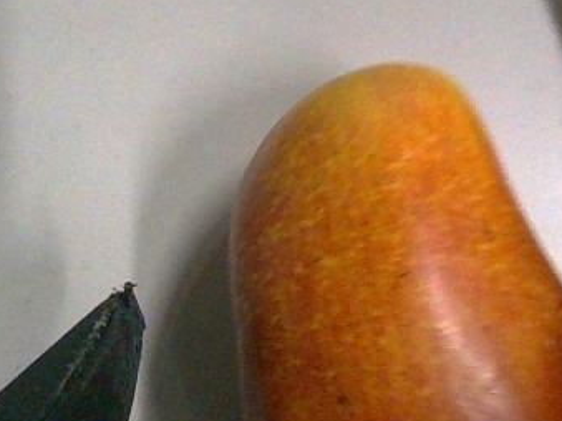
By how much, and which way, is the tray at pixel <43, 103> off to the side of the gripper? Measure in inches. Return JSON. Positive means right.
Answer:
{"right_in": -3.3}
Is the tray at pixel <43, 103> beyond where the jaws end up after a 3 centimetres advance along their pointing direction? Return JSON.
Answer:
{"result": true}
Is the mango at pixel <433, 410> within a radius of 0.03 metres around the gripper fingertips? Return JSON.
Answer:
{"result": true}
